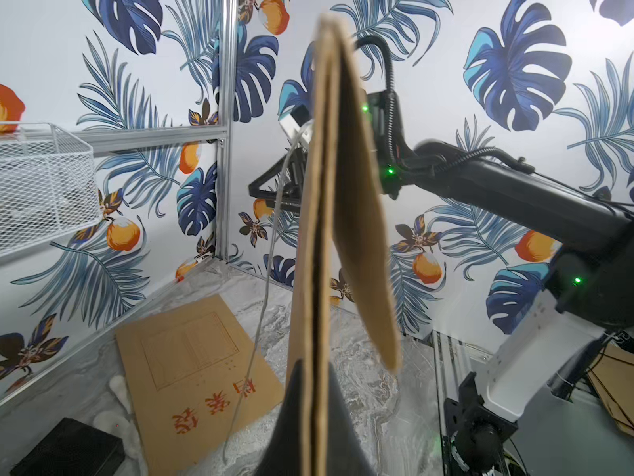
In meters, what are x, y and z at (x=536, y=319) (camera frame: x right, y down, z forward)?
(0.311, 0.108, 0.383)

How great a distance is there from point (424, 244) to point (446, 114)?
30.3 centimetres

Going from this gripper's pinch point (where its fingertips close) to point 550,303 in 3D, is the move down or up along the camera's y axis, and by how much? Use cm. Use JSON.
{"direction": "down", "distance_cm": 3.6}

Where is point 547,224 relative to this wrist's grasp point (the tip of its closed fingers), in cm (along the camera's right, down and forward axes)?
(28.1, -6.2, 22.7)

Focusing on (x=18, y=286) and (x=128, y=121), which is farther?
(x=128, y=121)

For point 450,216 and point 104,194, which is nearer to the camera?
point 104,194

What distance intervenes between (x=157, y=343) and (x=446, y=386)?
2.163 ft

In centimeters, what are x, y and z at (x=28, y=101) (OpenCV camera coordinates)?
(-41.6, -18.4, 37.2)

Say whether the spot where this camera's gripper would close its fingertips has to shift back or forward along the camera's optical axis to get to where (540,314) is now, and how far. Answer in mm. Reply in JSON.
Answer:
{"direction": "forward", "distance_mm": 282}

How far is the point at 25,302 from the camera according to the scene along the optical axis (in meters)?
0.449

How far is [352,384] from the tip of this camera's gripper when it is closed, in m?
0.569

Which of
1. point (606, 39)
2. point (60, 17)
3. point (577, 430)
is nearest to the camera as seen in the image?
point (60, 17)

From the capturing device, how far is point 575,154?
21.45 inches

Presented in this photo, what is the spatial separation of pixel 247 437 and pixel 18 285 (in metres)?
0.442

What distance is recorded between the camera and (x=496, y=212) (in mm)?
338

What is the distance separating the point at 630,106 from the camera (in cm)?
49.2

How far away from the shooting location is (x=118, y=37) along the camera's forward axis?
461mm

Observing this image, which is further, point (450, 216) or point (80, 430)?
point (450, 216)

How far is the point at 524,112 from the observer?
55.0 cm

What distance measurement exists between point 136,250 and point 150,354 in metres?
0.228

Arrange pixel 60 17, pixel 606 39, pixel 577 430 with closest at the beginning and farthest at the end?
pixel 60 17, pixel 606 39, pixel 577 430

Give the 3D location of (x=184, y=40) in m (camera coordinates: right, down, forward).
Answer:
(-0.303, -0.424, 0.588)

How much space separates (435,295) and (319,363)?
0.774 m

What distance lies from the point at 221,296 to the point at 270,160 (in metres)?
0.395

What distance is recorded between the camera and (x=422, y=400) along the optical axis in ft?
1.974

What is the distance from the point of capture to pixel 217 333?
2.092ft

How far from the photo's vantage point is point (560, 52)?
499 mm
